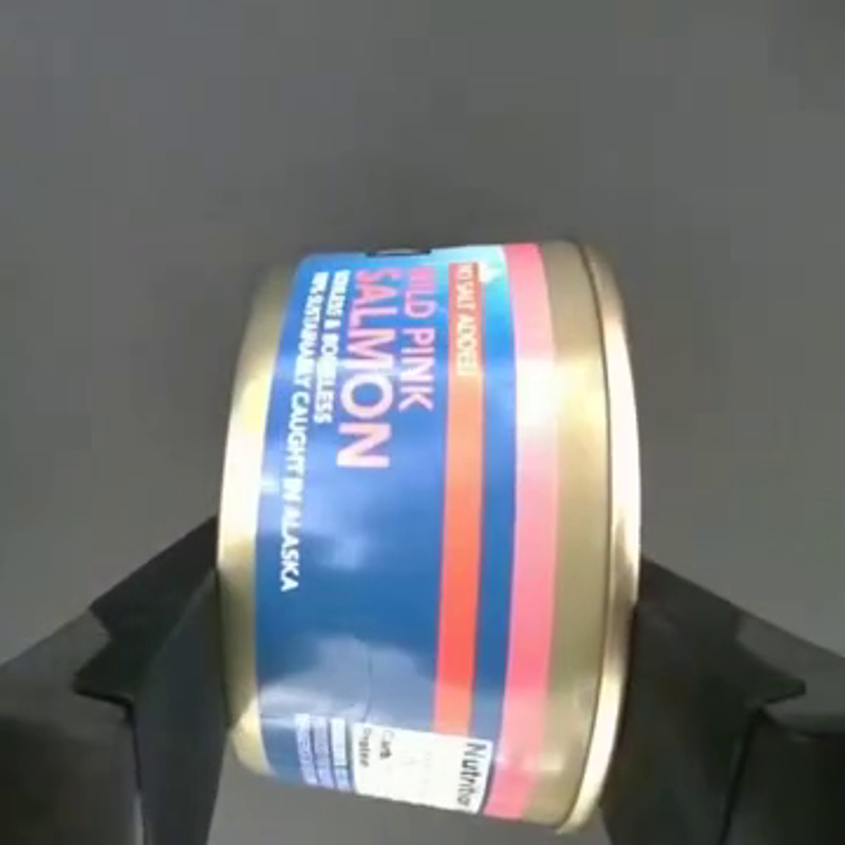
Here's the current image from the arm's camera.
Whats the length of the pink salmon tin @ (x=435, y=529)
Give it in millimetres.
69 mm.
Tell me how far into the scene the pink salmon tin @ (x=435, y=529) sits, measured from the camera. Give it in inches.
3.2 in.
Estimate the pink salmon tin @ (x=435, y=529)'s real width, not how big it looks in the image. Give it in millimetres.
44 mm.
